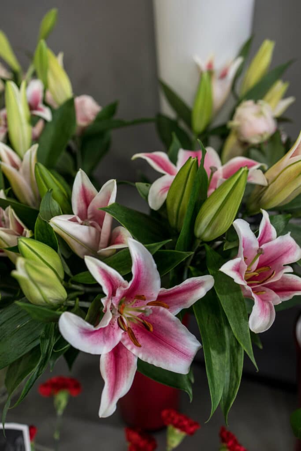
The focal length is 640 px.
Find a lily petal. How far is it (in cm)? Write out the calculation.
Location: (164, 341)
Opposite edges: (132, 326), (193, 357)
Apparent size = √((193 − 132)² + (357 − 326)²) = 68 px
Actual size ≈ 7.1 cm
Distance from the camera = focal length × actual size ÷ apparent size = 640 × 7.1 ÷ 68 = 66.8 cm
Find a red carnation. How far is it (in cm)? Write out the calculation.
Location: (60, 386)
Opposite edges: (38, 388), (80, 385)
Apparent size = √((80 − 38)² + (388 − 385)²) = 42 px
Actual size ≈ 6.2 cm
Distance from the camera = focal length × actual size ÷ apparent size = 640 × 6.2 ÷ 42 = 94.5 cm
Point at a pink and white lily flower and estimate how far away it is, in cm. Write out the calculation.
Location: (135, 323)
Opposite edges: (99, 415), (158, 275)
Apparent size = √((158 − 99)² + (415 − 275)²) = 152 px
Actual size ≈ 15.6 cm
Distance from the camera = focal length × actual size ÷ apparent size = 640 × 15.6 ÷ 152 = 65.7 cm
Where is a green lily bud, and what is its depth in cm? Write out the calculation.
Location: (18, 117)
Opposite edges: (13, 82), (22, 157)
Apparent size = √((22 − 13)² + (157 − 82)²) = 76 px
Actual size ≈ 9.9 cm
Distance from the camera = focal length × actual size ÷ apparent size = 640 × 9.9 ÷ 76 = 83.4 cm
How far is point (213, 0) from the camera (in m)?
0.93
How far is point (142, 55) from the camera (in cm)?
114.3
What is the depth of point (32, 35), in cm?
118.7
